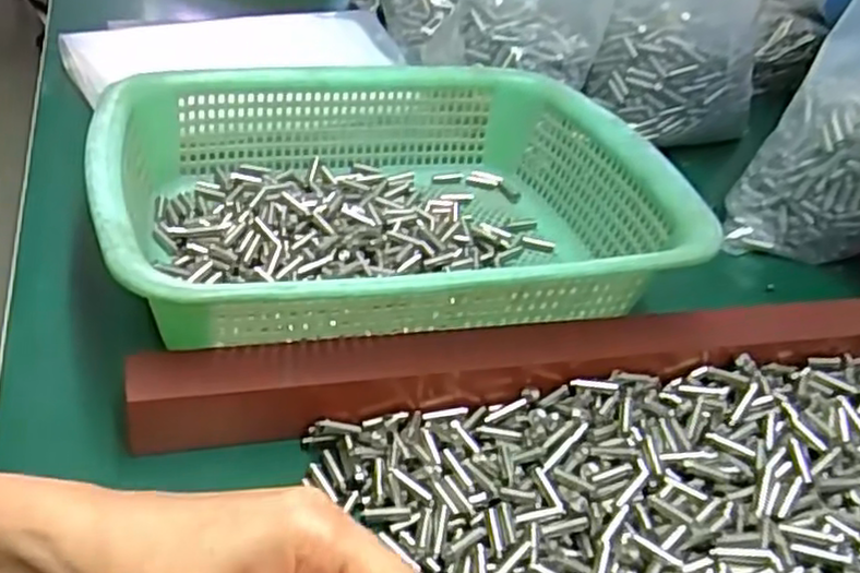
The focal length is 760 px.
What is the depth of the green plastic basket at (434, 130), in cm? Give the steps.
Edges: (94, 232), (695, 189)
Physical size ≈ 33.6 cm
Size in pixels = √((695 − 94)² + (232 − 189)²) = 603 px
Depth = focal length × physical size ÷ size in pixels = 760 × 33.6 ÷ 603 = 42.3 cm
